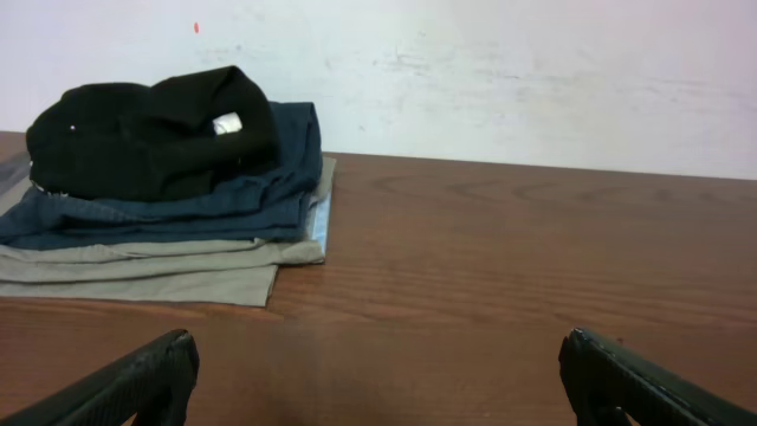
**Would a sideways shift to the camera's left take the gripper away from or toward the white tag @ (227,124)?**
toward

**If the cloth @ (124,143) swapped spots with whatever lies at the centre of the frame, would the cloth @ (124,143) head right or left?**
right

